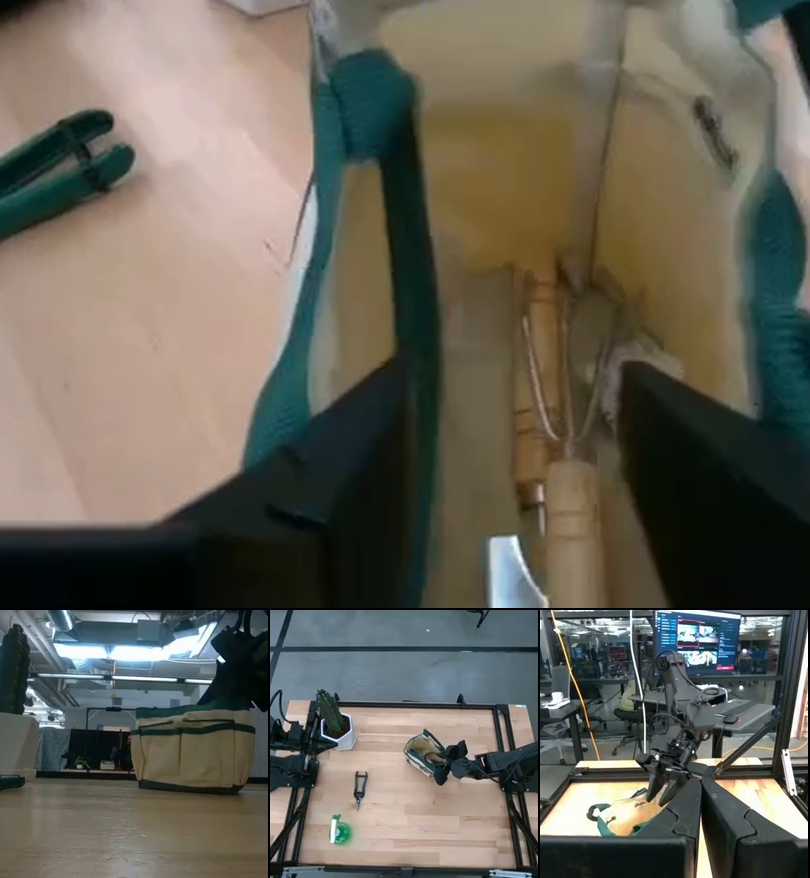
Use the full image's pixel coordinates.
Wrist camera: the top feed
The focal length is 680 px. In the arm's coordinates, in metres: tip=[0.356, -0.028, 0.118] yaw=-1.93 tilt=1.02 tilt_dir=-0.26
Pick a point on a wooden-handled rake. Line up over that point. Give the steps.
Wooden-handled rake: pixel (558, 414)
Where the gripper would land: (553, 585)
Offset right in the image ~ 0.005 m
Offset up in the image ~ 0.046 m
Image right, in the arm's axes = (cos(yaw), sin(yaw)) = (cos(-1.93), sin(-1.93)) = (-0.352, -0.936)
Image up, in the arm's axes = (-sin(yaw), cos(yaw)) = (0.936, -0.352)
Move = offset right * image right + offset up * image up = 0.005 * (-0.352, -0.936) + 0.046 * (0.936, -0.352) = (0.041, -0.021) m
New position = tip + move = (0.356, -0.028) + (0.041, -0.021) = (0.397, -0.049) m
Distance to move = sqrt(0.041**2 + (-0.021)**2) = 0.046 m
Already lined up (within 0.02 m)? 0.046 >= 0.02, so no
